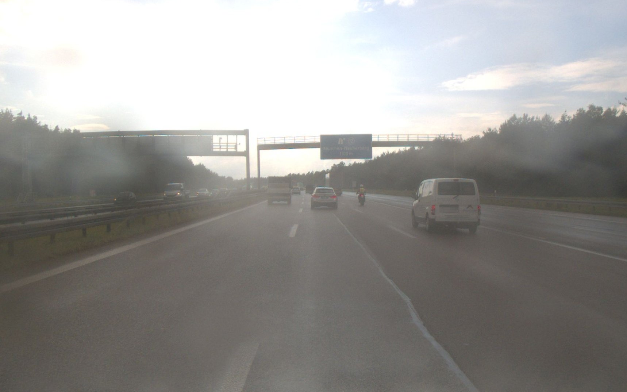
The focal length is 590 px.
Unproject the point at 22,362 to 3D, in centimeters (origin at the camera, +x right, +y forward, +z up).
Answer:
(-251, 514, -137)

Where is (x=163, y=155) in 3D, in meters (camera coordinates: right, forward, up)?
(-18.56, 73.22, 4.80)

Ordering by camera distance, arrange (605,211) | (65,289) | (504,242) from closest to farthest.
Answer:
(65,289) → (504,242) → (605,211)

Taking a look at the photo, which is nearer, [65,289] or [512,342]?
[512,342]

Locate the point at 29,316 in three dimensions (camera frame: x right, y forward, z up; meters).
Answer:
(-3.27, 6.86, -1.32)

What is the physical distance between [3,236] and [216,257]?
4.03m

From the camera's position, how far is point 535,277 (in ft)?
32.8

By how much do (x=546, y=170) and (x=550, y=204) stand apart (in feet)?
104

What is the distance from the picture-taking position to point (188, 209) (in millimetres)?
29590

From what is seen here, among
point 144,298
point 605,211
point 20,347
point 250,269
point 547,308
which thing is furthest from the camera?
point 605,211

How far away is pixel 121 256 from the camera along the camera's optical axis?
1268 centimetres

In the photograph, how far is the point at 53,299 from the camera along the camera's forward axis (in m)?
7.94

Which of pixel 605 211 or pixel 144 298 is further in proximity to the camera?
pixel 605 211

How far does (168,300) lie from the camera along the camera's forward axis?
781 centimetres

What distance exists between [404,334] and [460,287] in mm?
3300

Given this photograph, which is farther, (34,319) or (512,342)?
(34,319)

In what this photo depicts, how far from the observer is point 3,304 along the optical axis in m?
7.56

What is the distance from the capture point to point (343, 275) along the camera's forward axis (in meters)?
10.3

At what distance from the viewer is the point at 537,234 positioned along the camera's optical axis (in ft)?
62.5

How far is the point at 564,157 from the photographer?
76503mm

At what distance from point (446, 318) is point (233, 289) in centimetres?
332

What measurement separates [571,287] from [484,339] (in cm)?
369

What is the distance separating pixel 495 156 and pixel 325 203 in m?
21.1
